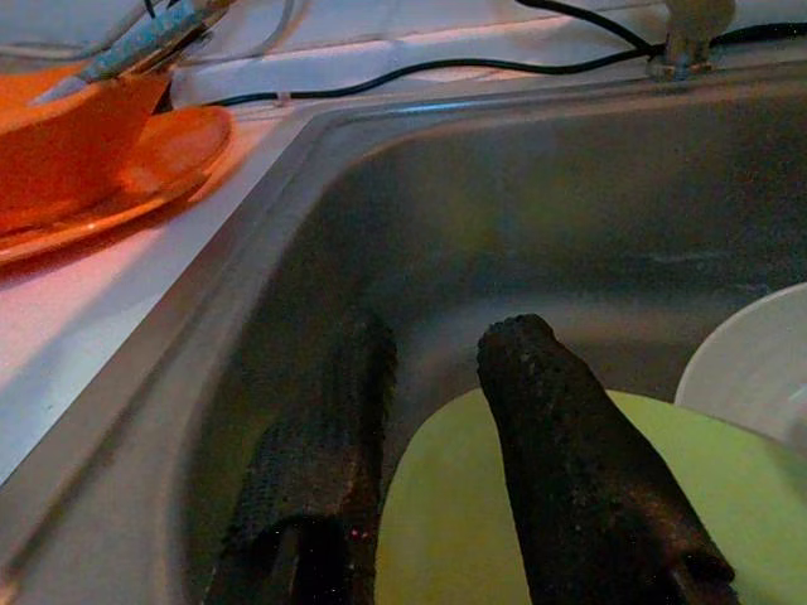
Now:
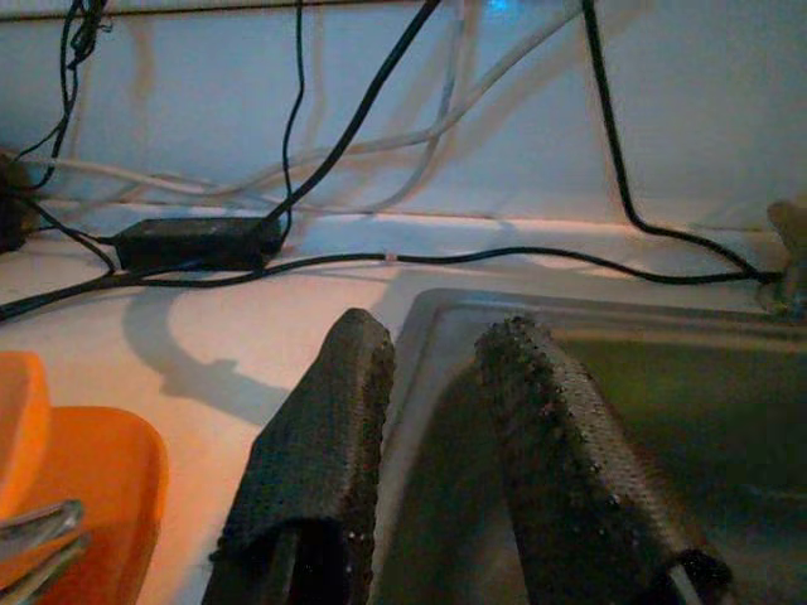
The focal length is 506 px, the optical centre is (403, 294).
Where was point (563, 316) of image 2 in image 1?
[457, 115]
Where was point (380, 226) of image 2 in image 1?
[269, 66]
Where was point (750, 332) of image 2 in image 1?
[638, 98]
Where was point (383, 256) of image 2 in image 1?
[275, 95]
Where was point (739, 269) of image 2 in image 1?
[631, 46]
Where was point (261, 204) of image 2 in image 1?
hidden
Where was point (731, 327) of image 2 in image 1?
[620, 97]
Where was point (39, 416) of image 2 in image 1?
out of view
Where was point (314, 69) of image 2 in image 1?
out of view
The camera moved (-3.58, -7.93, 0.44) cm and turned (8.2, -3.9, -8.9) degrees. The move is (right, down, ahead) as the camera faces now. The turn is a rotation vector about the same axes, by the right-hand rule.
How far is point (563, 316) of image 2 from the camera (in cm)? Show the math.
Match in image 1: (457, 115)
Lens distortion: small
With the camera's turn undone = (457, 115) rotated by (-8.2, 3.9, 8.9) degrees = (510, 204)
Shift in y = 204 - 316 = -112 px
Pixels from centre = 204 - 294 = -90 px
Depth = (focal length * move down - pixels from centre * move ahead) / shift = (506 * (-7.93) - (-90) * 0.44) / (-112) = (-4012.58 - (-39.6)) / (-112) = -3972.98 / (-112) = 35.5 cm
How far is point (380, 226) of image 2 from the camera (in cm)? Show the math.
Match in image 1: (269, 66)
Lens distortion: small
With the camera's turn undone = (269, 66) rotated by (-8.2, 3.9, 8.9) degrees = (340, 137)
Shift in y = 137 - 226 = -89 px
Pixels from centre = 137 - 294 = -157 px
Depth = (focal length * move down - pixels from centre * move ahead) / shift = (506 * (-7.93) - (-157) * 0.44) / (-89) = (-4012.58 - (-69.08)) / (-89) = -3943.5 / (-89) = 44.3 cm
